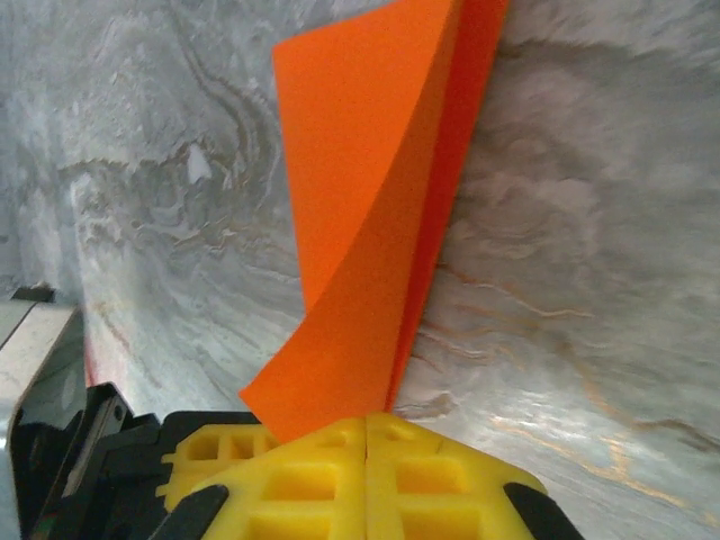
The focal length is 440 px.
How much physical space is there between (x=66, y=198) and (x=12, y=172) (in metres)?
0.222

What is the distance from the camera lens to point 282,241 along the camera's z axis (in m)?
0.168

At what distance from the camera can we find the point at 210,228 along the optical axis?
0.204 meters

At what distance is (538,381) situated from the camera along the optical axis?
10.6 centimetres

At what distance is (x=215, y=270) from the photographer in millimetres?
209

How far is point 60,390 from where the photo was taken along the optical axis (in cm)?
10.5

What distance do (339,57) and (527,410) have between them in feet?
0.357

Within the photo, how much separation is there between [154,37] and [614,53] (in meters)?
0.208

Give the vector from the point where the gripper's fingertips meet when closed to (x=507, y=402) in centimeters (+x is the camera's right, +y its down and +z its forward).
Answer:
(3.7, -0.1, 2.0)

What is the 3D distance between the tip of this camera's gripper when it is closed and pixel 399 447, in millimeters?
20

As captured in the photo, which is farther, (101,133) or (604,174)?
(101,133)

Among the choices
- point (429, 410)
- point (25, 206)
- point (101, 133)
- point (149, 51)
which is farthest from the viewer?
point (25, 206)

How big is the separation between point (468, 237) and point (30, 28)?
0.422 meters

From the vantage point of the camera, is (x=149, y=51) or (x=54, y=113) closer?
(x=149, y=51)

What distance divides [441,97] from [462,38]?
0.52 inches

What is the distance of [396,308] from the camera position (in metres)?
0.120

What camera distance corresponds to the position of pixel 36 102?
383 millimetres

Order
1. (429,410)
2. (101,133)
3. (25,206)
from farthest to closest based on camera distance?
1. (25,206)
2. (101,133)
3. (429,410)

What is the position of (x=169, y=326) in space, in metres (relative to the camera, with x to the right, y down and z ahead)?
(-0.115, 0.034, 0.262)

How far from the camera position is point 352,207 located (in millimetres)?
131

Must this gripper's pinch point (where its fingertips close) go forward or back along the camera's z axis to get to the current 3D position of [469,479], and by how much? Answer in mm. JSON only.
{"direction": "back", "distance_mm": 27}

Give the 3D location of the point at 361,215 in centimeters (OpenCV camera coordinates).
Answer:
(0.0, -1.6, 12.8)

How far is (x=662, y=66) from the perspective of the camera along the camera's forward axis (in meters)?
0.079

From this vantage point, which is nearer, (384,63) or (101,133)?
(384,63)

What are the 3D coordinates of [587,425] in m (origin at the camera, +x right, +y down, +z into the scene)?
(0.052, 0.035, 0.099)

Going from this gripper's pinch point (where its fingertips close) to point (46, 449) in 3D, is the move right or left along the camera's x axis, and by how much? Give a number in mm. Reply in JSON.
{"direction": "left", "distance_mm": 74}

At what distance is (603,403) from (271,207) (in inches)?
4.94
